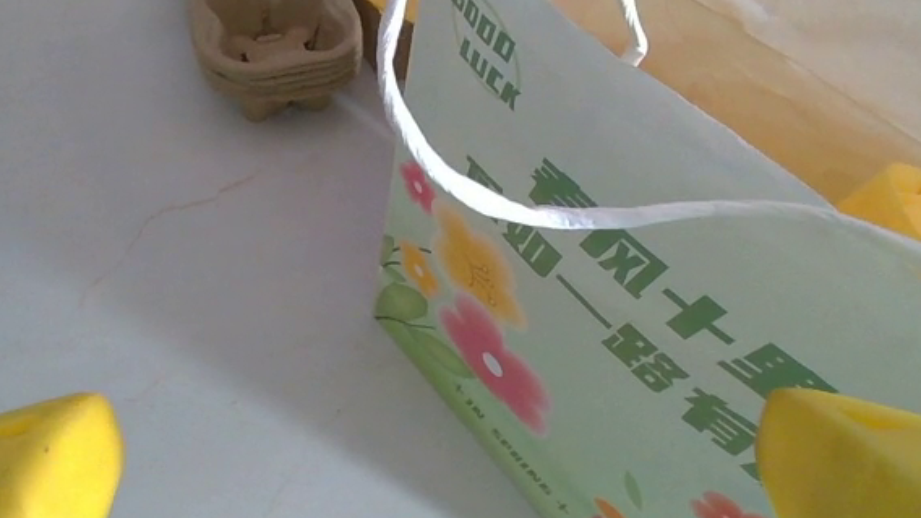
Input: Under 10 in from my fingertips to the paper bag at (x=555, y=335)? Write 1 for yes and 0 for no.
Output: 1
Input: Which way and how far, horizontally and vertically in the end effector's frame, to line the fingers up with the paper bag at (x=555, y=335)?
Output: 1.6 in right, 2.5 in down
